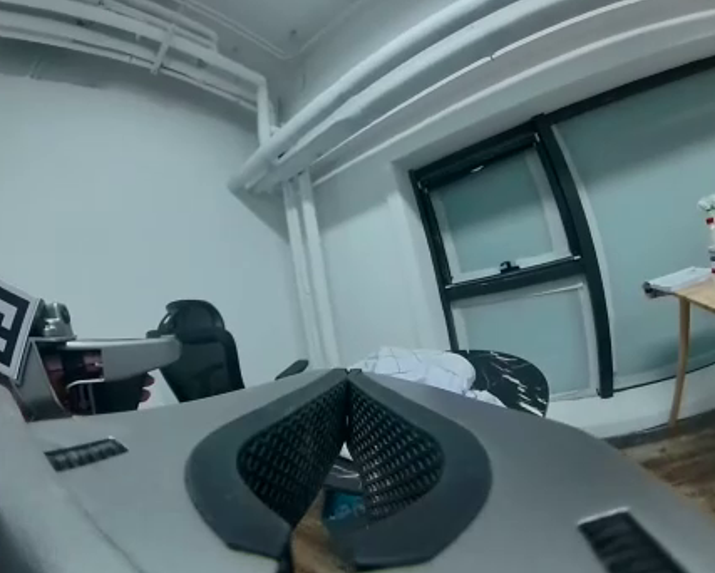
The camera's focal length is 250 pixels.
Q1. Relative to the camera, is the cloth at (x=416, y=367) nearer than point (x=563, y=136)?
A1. Yes.

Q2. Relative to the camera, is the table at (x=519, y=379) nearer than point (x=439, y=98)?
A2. Yes.

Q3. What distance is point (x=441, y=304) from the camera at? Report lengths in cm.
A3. 161 cm.

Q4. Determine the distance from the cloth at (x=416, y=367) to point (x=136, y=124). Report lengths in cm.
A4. 207 cm.

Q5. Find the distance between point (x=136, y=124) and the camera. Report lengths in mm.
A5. 1103 mm.

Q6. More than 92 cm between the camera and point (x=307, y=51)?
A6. Yes.

